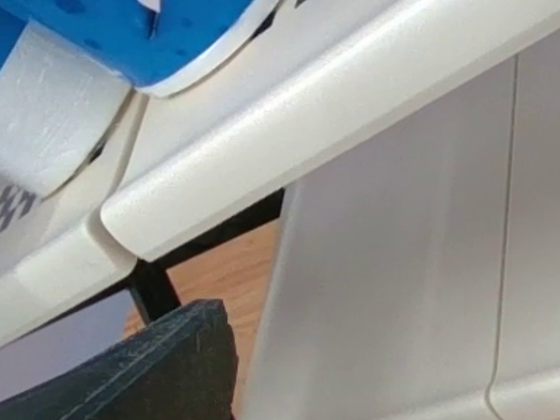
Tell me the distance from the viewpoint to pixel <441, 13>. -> 0.218 meters
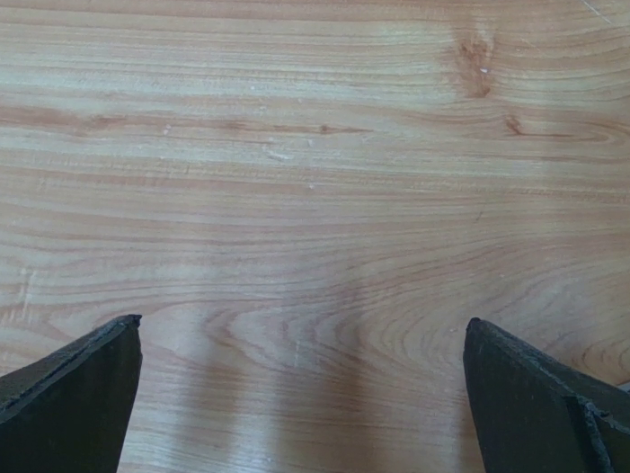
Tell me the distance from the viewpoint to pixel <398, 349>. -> 0.223 meters
